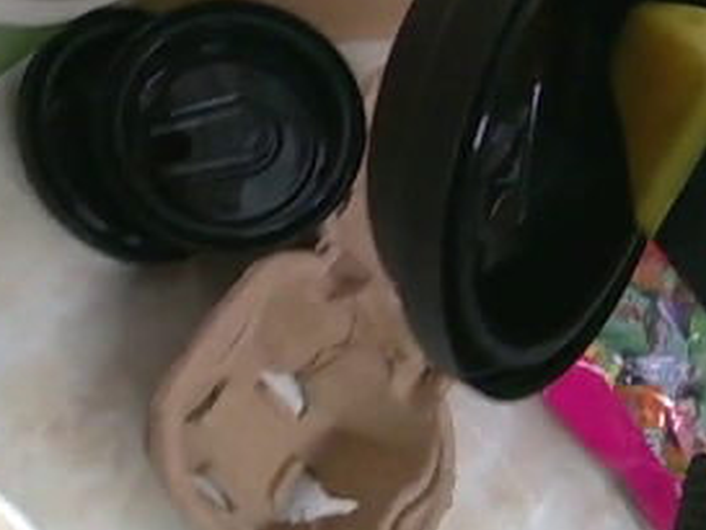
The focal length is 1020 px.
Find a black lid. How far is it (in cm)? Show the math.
Location: (239, 127)
Endpoints: (234, 1), (234, 249)
Size in the image = 249 − 1 = 248 px
Actual size ≈ 8.6 cm
Depth = focal length × actual size / size in the image = 1020 × 8.6 / 248 = 35.4 cm
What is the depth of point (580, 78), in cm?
19.5
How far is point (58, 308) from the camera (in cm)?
33.1
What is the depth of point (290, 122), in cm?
35.7
